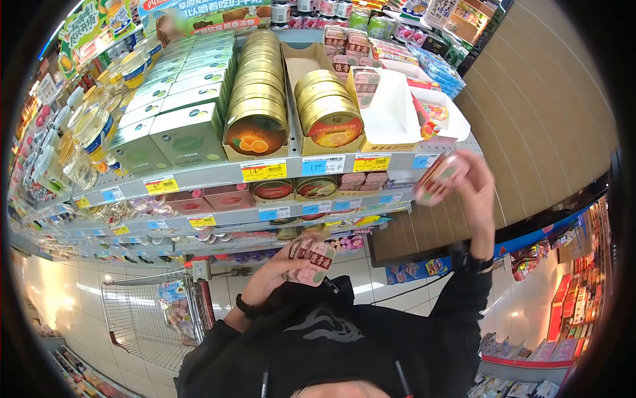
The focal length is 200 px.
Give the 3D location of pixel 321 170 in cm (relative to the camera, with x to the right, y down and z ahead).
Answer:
(1.2, -5.3, 37.8)

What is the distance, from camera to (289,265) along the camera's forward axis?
1.285 feet

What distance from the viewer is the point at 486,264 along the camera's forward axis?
280mm

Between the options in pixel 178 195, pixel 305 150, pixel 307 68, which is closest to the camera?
pixel 305 150

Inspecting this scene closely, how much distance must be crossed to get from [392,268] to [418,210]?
2.383 ft

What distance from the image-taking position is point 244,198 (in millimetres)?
461

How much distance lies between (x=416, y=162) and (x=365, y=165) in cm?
12.4

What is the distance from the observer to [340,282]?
60.7cm

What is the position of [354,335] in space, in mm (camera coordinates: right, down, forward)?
(69, 243, 296)

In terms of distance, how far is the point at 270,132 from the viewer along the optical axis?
28.5 cm

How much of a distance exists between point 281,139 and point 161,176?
0.811ft

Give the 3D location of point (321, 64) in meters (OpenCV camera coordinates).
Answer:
(0.017, -0.372, 0.473)

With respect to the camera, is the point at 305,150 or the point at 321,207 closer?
the point at 305,150

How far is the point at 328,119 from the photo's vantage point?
276 millimetres

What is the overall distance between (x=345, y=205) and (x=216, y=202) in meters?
0.348

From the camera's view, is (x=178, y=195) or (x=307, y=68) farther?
(x=307, y=68)

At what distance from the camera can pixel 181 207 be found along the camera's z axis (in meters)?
0.426

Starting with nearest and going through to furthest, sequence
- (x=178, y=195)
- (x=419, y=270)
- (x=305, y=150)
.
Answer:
(x=305, y=150), (x=178, y=195), (x=419, y=270)

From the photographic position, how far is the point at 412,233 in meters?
1.095

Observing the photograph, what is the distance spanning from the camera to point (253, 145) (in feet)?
0.985

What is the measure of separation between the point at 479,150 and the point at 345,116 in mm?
473

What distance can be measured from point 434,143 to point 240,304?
0.586 metres
